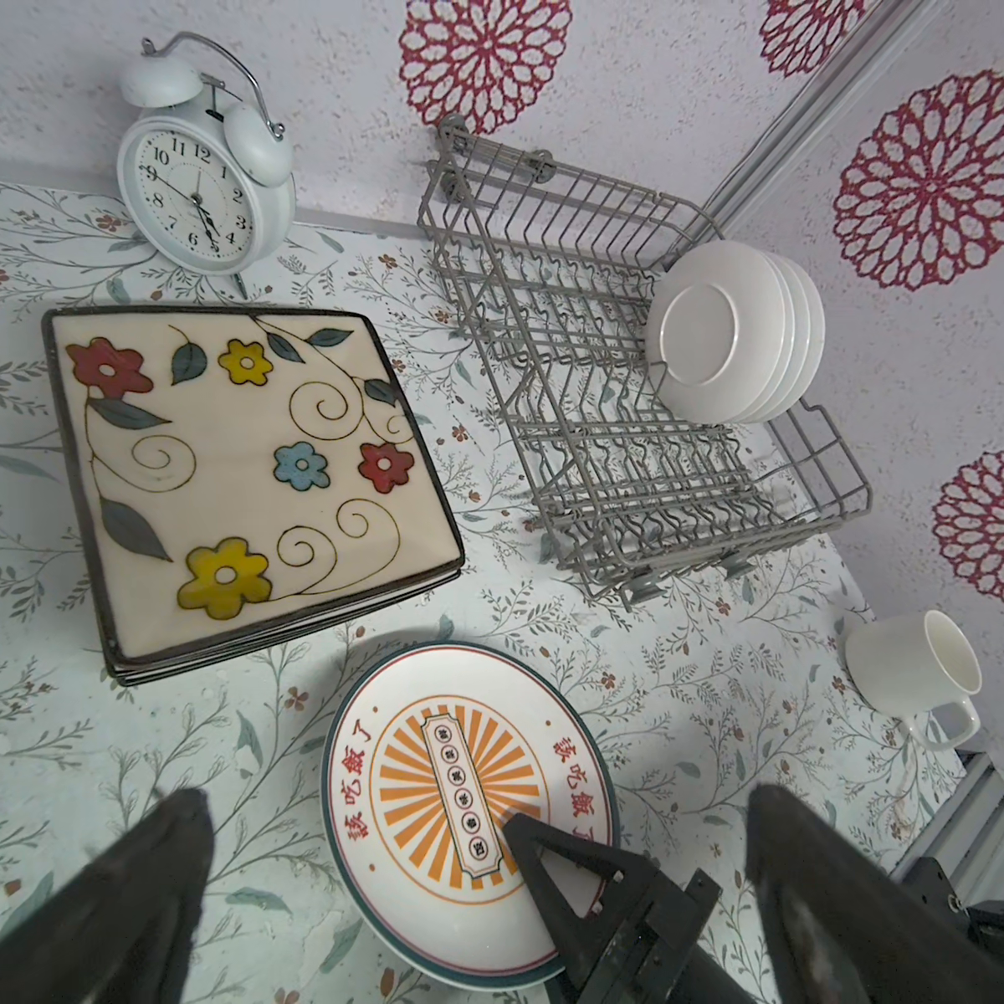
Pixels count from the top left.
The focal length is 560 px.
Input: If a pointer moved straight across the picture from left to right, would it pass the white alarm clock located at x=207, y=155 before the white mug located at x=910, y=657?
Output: yes
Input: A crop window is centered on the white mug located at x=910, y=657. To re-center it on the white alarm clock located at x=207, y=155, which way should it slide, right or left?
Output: left
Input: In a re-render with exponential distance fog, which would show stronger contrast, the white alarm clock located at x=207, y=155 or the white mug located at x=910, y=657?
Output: the white alarm clock
